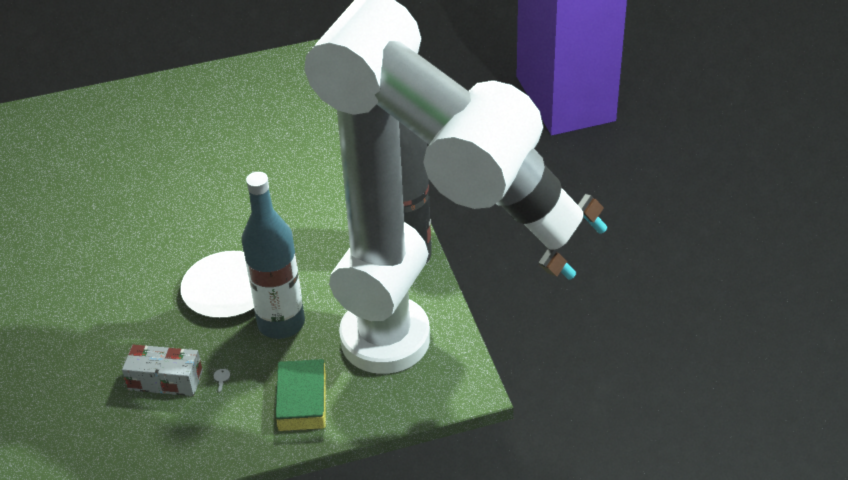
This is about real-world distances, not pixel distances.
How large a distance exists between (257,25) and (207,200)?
1.662 metres

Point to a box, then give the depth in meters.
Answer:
(162,370), 1.889 meters

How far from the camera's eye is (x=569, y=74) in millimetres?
3241

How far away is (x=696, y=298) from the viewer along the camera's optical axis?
2.932 meters

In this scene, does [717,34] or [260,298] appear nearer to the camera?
[260,298]

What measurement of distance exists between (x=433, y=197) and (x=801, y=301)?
3.044 ft

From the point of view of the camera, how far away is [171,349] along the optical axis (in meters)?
1.919

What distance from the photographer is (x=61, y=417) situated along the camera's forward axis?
1895mm

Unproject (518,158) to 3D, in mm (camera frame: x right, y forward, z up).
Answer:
(111, 1487, 95)

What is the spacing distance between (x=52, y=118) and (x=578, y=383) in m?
1.227

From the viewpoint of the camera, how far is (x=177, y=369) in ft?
6.200

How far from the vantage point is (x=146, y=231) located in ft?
7.147

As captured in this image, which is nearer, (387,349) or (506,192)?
(506,192)

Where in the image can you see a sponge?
(301,395)

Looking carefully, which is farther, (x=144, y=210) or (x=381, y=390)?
(x=144, y=210)

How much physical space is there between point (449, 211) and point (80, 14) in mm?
1443

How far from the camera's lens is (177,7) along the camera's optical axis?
3.871 metres

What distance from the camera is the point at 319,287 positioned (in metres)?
2.068

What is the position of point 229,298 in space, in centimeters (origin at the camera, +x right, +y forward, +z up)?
(-31.4, 205.2, -9.5)
